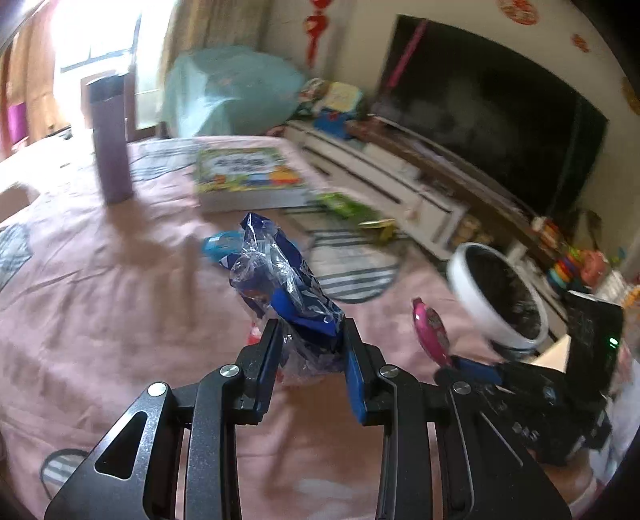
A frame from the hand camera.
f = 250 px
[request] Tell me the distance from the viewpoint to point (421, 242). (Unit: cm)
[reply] 111.2 centimeters
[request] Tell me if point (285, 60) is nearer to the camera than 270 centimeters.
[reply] yes
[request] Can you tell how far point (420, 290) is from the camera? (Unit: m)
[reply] 0.277 meters
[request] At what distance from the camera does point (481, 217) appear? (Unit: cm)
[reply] 97.1 centimeters
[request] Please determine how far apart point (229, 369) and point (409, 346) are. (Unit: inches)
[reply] 7.7 inches
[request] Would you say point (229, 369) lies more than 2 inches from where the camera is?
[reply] yes
